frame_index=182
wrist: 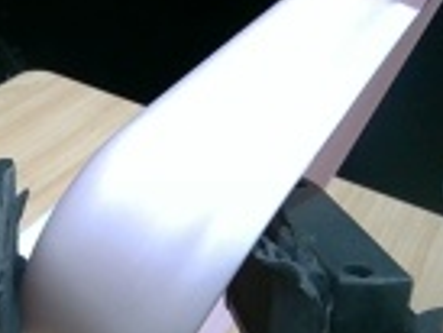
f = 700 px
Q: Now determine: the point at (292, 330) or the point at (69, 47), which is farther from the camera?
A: point at (69, 47)
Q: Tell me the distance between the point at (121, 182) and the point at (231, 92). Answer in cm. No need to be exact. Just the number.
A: 2
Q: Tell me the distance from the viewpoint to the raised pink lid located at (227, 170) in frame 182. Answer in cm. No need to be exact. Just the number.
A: 9
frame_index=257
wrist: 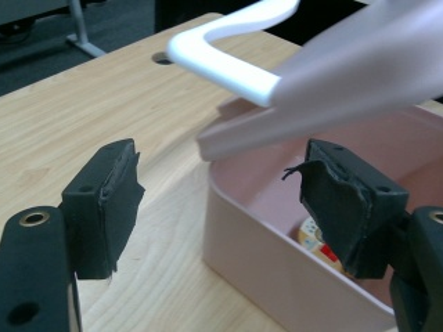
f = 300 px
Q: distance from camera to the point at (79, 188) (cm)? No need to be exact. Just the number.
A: 7
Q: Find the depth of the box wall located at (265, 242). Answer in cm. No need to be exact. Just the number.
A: 20
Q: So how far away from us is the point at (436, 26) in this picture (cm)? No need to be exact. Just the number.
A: 10
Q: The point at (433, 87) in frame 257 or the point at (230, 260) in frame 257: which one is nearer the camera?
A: point at (433, 87) in frame 257
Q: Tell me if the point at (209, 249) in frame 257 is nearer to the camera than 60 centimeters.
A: yes
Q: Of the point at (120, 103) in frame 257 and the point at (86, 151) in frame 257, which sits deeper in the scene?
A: point at (120, 103) in frame 257
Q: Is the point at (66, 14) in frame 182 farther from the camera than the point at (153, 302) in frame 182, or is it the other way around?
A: point at (66, 14) in frame 182
